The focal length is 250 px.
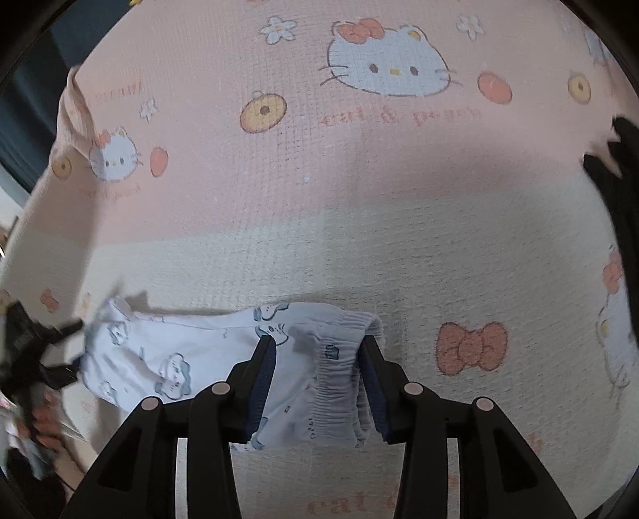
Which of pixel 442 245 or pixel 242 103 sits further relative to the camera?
pixel 242 103

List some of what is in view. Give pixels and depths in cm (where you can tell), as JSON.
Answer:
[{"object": "dark garment", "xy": [615, 191]}, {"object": "pink-and-cream blanket", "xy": [359, 208], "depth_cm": 21.9}, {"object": "gathered waistband", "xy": [343, 383], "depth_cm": 11.3}]

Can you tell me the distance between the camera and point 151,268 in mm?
294

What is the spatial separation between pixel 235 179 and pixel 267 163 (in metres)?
0.050

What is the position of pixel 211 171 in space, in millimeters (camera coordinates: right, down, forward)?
(-158, -145, 312)

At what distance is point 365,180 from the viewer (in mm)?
229

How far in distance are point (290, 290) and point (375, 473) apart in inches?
6.42

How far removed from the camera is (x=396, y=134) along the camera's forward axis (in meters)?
0.236

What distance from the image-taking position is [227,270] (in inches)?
9.51

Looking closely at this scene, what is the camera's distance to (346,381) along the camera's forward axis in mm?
113

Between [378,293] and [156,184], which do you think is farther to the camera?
[156,184]

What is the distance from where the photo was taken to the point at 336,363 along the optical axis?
0.115 meters

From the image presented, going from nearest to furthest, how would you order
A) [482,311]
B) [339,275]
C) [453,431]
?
[453,431], [482,311], [339,275]

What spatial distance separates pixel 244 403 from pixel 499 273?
191 millimetres

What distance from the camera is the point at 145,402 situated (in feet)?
0.199

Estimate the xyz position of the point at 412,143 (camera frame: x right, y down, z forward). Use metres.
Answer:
(0.103, -0.140, 0.228)

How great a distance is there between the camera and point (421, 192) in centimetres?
20.6

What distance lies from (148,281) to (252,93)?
1.006 ft
